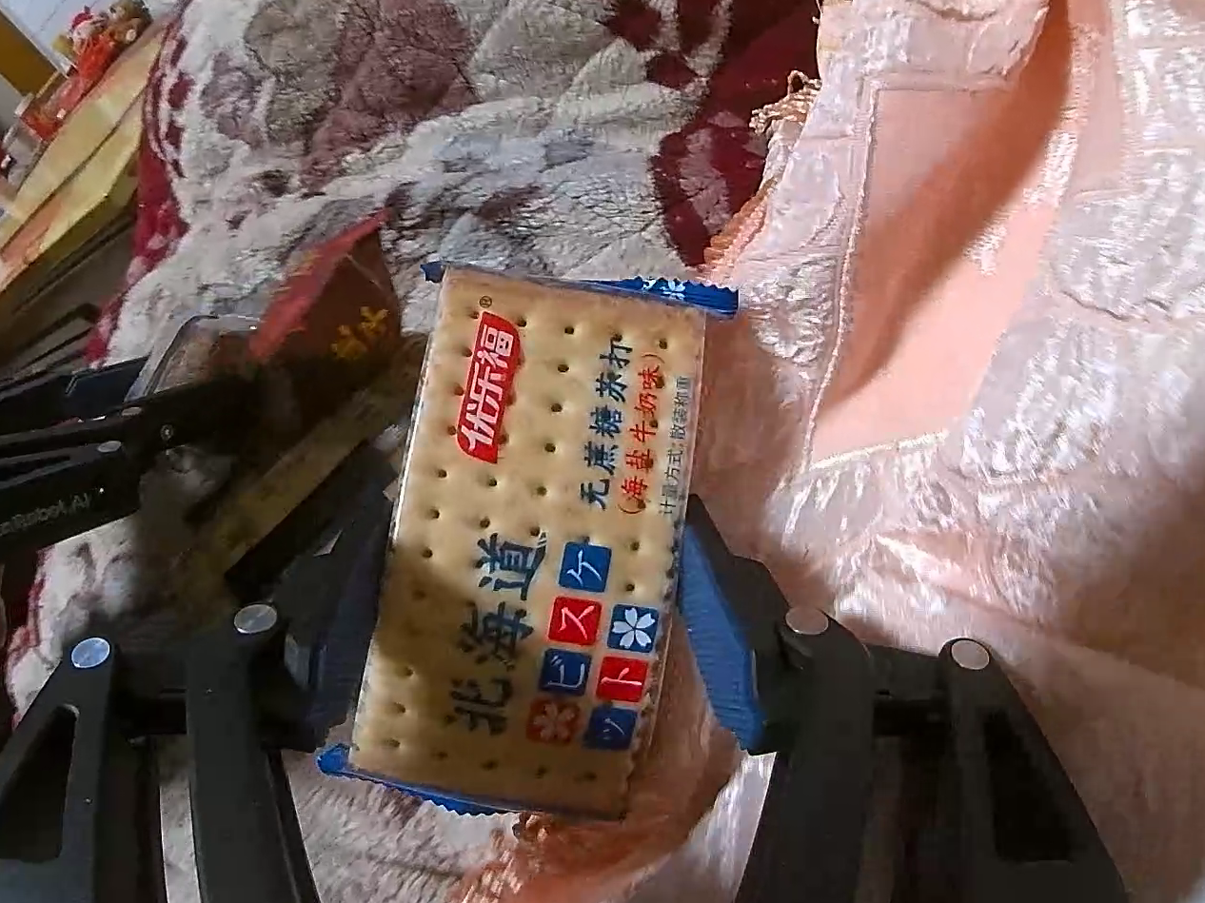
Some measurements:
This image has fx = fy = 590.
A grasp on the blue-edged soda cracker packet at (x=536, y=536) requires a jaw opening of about 5 cm.
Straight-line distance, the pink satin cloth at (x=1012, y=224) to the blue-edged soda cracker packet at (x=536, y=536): 13 cm.
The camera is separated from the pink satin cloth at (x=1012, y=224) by 10 cm.
